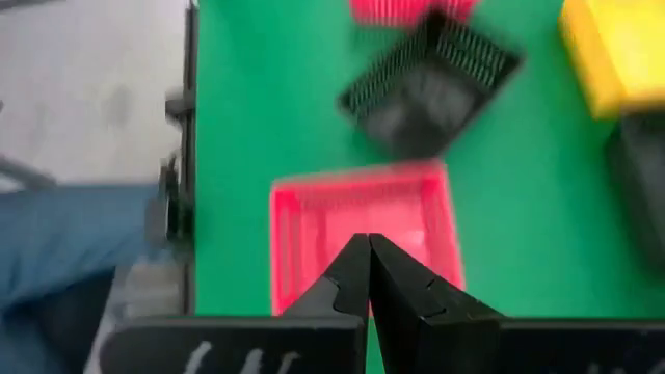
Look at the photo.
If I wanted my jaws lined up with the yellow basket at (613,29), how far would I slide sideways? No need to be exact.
right: 0.23 meters

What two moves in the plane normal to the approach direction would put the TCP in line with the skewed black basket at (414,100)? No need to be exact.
right: 0.07 meters and up: 0.02 meters

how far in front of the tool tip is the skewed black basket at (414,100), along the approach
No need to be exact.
approximately 0.28 meters

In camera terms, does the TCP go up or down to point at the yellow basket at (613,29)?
up

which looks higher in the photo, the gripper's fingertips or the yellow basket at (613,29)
the yellow basket at (613,29)

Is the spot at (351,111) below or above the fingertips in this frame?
above

